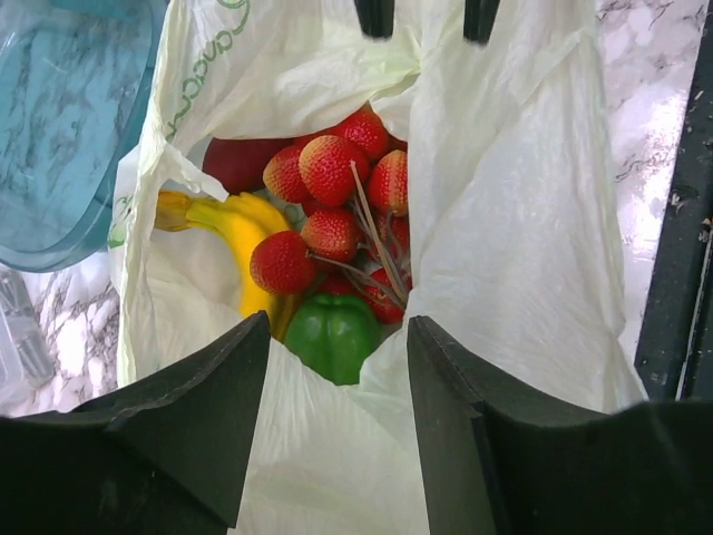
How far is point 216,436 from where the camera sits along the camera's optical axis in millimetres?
96

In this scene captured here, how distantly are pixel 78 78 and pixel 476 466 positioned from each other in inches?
21.48

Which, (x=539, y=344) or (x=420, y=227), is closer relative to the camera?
(x=539, y=344)

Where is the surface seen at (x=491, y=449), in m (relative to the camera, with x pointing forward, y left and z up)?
(0.061, -0.019, -0.025)

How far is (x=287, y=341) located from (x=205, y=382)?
0.170 metres

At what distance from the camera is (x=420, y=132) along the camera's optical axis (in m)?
0.220

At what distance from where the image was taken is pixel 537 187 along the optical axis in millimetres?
174

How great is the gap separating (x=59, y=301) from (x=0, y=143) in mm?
207

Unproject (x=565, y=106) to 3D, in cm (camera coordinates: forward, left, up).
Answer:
(16.9, -8.1, 6.5)

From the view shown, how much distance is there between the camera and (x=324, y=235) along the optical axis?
10.45 inches

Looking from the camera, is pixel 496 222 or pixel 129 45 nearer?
pixel 496 222

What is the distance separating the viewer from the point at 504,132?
18.3cm

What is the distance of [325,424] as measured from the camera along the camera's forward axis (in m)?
0.193

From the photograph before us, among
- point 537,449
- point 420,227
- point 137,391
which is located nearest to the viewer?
point 537,449

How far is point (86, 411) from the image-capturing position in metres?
0.071

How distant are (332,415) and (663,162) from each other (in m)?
0.254

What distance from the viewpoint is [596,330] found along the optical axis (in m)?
0.159
